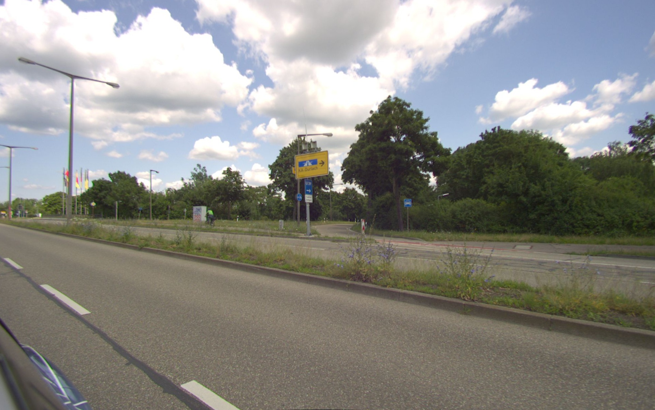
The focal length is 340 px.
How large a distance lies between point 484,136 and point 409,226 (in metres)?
18.7

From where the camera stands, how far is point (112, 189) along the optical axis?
6614 cm

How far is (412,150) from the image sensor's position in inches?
1028

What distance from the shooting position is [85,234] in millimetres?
17288

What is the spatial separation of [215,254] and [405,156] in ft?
67.8

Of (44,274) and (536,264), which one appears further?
(536,264)

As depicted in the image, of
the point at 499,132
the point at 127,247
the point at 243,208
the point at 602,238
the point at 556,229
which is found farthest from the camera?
the point at 243,208

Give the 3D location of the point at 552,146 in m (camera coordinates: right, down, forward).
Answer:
(29.56, -7.13, 43.66)

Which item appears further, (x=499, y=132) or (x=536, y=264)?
(x=499, y=132)

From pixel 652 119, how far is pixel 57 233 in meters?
32.5

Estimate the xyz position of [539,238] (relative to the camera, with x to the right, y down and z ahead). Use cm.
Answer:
(1341, 211, 2101)

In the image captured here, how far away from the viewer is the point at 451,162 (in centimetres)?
2670

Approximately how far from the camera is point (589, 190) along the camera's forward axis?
819 inches

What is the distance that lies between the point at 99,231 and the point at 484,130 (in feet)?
139

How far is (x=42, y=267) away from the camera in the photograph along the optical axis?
29.6ft

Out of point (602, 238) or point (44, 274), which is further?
point (602, 238)

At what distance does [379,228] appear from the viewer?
36.7 meters

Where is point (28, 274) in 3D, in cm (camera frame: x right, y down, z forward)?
(-684, 160, 793)

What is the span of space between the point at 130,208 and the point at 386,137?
57887mm

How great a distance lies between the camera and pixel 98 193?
69.5m

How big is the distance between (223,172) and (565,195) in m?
52.5

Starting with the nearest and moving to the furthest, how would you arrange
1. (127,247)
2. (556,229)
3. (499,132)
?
(127,247), (556,229), (499,132)

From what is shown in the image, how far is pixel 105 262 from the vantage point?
9.79m
